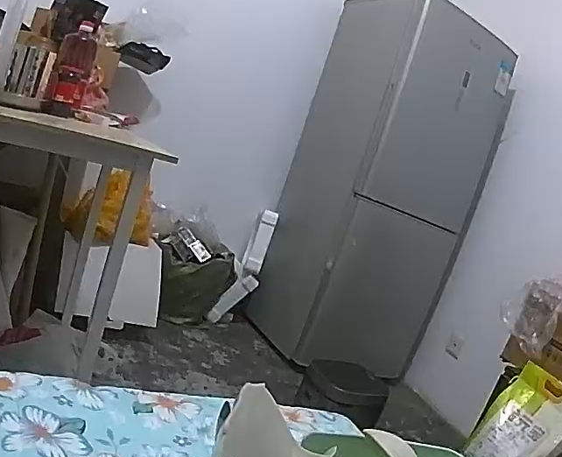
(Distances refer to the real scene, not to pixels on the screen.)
The vector from the spot at (59,94) to the spot at (398,216) has a length of 4.5 feet.
From the lens, the spot at (488,321) is about 7.2 feet away.
The distance between the camera and the spot at (200,408) comes out to 1.7 feet.
Seen from the camera, the spot at (398,216) lies at a depth of 7.0 feet.
The scene depth at the spot at (18,246) is 4.8 feet.
The spot at (59,94) sits 4.3 feet from the camera.
The spot at (268,122) appears at a camera distance of 8.1 feet.
The spot at (242,95) appears at a camera distance of 7.8 feet.
